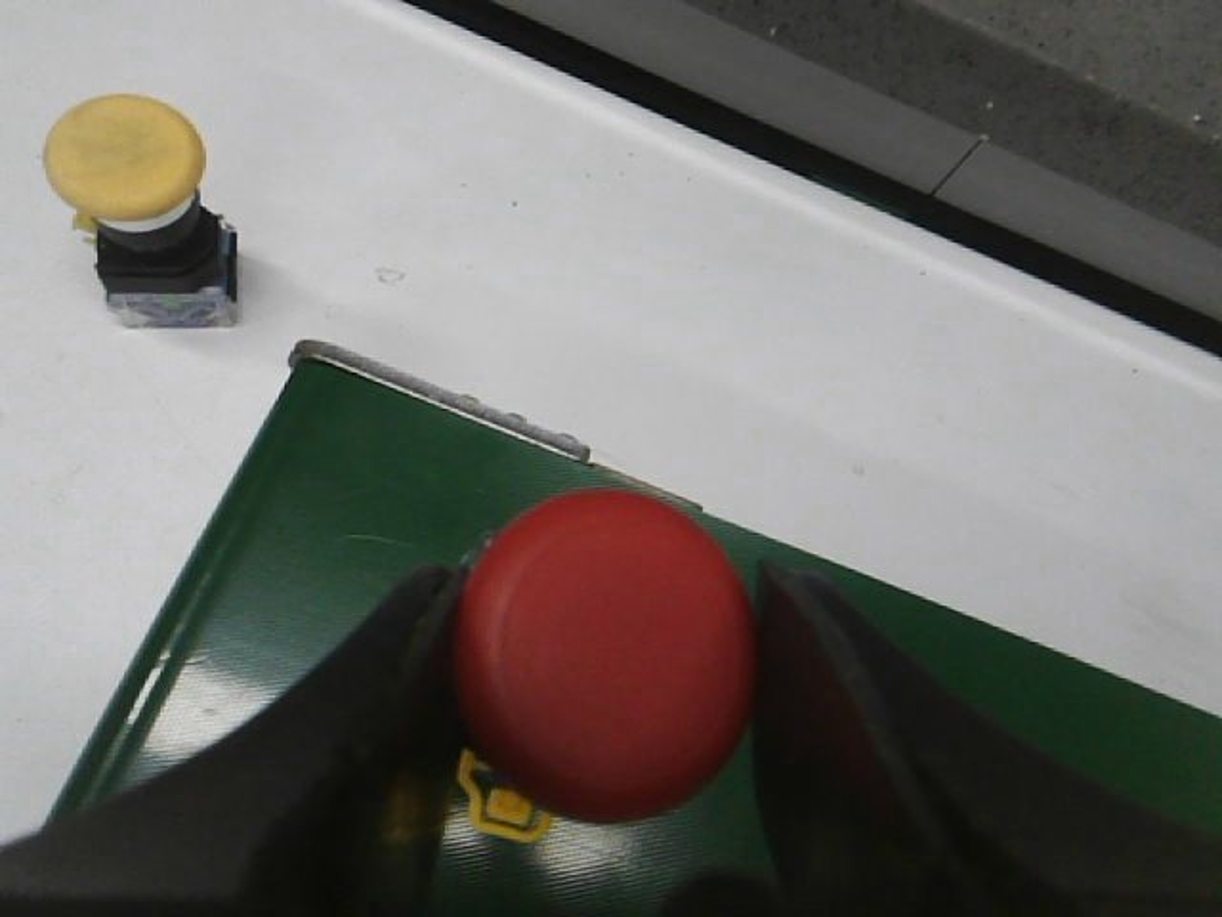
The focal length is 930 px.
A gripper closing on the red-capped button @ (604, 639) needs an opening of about 3.6 centimetres.
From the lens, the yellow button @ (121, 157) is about 24.2 centimetres away.
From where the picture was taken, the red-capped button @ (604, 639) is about 10.9 centimetres away.
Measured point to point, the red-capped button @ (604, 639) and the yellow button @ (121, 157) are 20.4 centimetres apart.
